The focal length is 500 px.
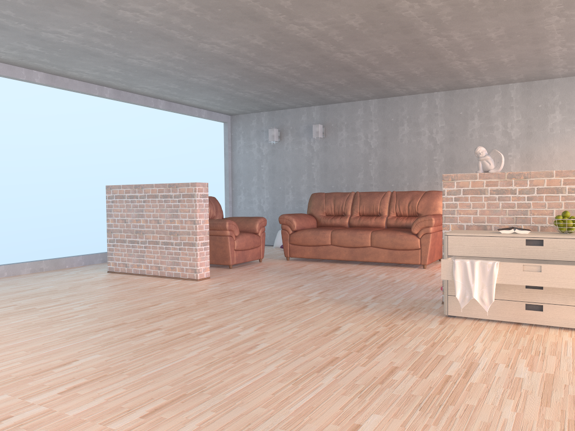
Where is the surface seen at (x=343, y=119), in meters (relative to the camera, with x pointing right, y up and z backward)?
(0.94, 1.61, -8.37)

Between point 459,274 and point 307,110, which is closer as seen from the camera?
point 459,274

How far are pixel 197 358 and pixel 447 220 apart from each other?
2.32m

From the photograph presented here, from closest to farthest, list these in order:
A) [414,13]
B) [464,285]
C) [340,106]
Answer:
[464,285] < [414,13] < [340,106]

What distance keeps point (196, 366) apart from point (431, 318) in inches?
70.9

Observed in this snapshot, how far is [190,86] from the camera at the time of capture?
703cm

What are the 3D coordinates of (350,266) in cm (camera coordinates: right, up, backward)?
(80, -65, -636)

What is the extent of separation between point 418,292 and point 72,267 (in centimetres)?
448

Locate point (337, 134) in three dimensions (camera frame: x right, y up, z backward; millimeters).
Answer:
(851, 1374, -8433)

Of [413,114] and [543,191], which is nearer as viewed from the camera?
[543,191]

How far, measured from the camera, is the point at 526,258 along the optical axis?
332 cm

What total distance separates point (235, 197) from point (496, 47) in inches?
216

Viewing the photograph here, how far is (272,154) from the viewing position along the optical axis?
29.8 ft

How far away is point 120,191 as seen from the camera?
5.88 m

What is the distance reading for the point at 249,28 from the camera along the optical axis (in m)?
4.67

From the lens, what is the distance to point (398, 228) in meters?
6.79

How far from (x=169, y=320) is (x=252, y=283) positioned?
160 cm

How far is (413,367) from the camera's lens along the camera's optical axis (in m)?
2.55

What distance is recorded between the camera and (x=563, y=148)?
6776mm

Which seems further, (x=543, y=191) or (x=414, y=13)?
(x=414, y=13)

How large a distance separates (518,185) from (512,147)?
372 centimetres

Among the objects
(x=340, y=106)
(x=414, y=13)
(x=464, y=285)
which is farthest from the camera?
(x=340, y=106)

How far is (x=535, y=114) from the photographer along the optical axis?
693cm
